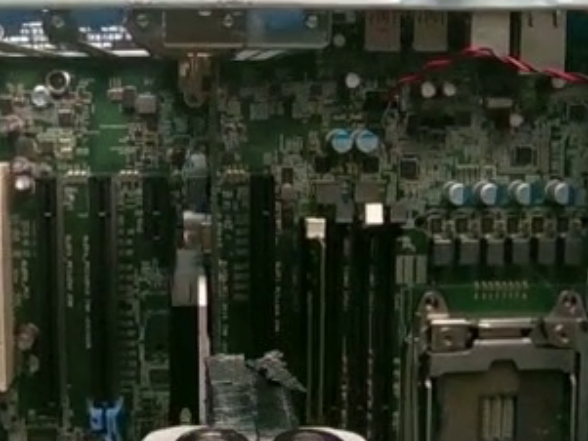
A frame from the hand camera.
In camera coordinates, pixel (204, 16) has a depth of 180 millimeters.
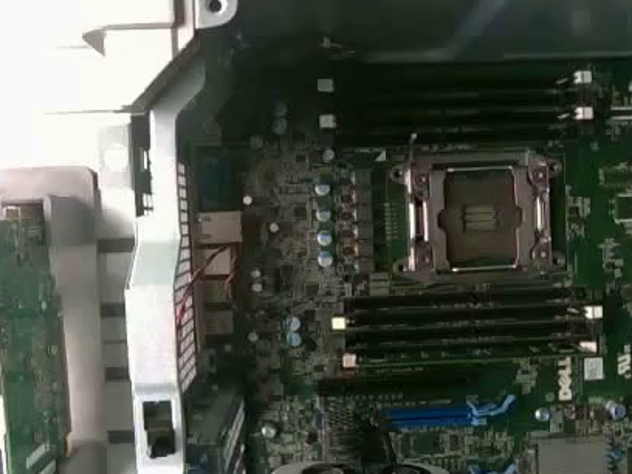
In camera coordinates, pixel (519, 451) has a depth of 364 millimeters.
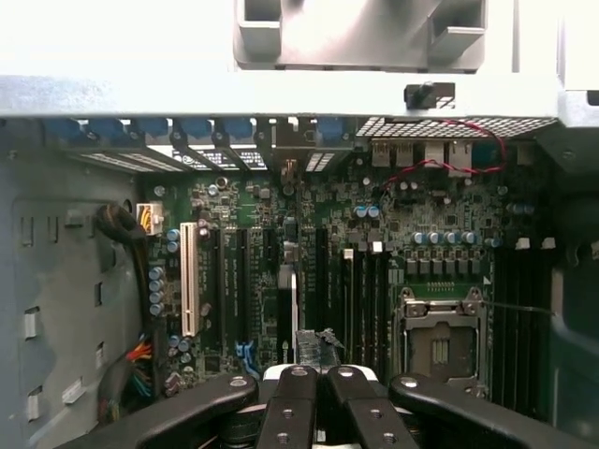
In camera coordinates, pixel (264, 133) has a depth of 178 millimeters.
